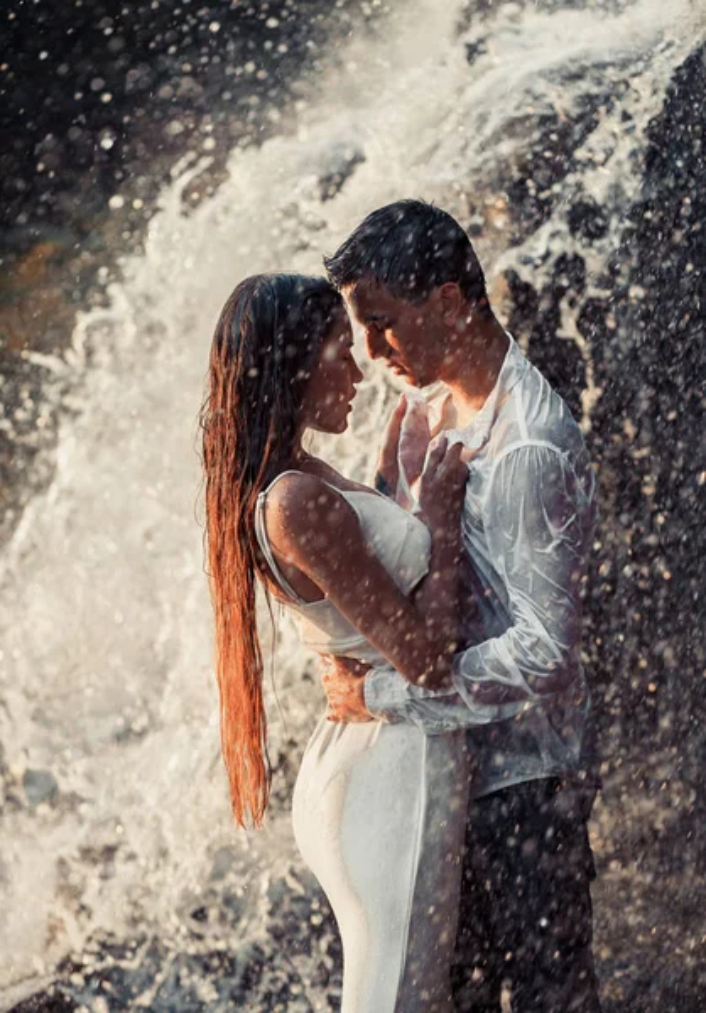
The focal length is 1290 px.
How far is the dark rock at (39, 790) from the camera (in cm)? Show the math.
Edge pixels: (36, 769), (36, 807)
Actual size ≈ 15.0 cm
Size in the image = 807 - 769 = 38 px
Depth = focal length * actual size / size in the image = 1290 * 15.0 / 38 = 509.2 cm
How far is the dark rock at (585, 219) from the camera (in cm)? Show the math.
Edge pixels: (589, 199), (589, 241)
Actual size ≈ 13.9 cm
Size in the image = 241 - 199 = 42 px
Depth = focal length * actual size / size in the image = 1290 * 13.9 / 42 = 426.9 cm
